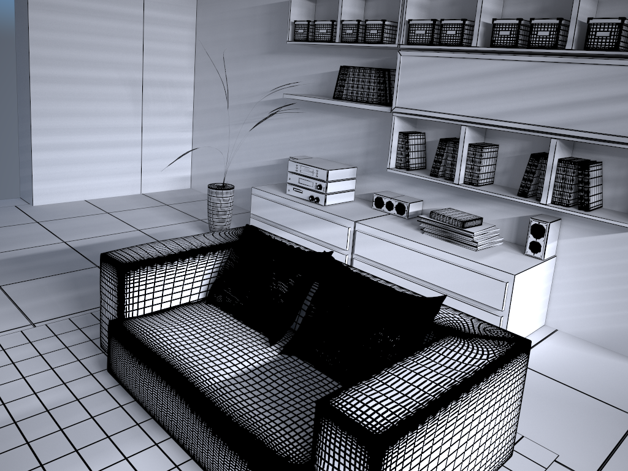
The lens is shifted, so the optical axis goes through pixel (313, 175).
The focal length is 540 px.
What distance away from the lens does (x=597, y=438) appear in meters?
2.29

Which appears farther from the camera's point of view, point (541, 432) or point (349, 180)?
point (349, 180)

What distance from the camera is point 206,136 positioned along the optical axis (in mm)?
5837

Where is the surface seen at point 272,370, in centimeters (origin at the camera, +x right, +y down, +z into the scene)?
(-16, 74, 206)

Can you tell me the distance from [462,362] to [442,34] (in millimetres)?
2219

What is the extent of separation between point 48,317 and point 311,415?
1845 mm

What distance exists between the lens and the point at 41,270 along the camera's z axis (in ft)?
11.7

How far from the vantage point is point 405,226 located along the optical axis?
11.9 ft

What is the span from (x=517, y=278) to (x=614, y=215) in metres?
0.61

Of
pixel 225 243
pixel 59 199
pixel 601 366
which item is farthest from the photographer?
pixel 59 199

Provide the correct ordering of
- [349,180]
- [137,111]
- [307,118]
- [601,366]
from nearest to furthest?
[601,366], [349,180], [307,118], [137,111]

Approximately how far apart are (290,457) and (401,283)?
1.90 metres

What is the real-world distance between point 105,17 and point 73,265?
2.57 m

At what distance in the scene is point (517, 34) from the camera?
9.94ft

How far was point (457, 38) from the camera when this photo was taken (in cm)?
330

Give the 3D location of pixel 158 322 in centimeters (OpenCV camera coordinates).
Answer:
(-68, 64, 237)

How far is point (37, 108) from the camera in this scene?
4855mm

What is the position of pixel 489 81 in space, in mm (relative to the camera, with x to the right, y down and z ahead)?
(1023, -546, 3157)

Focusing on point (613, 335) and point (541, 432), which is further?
point (613, 335)

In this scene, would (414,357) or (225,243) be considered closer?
(414,357)

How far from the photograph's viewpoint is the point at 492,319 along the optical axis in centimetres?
297

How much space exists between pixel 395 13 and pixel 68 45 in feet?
9.86

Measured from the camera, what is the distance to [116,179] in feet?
18.1
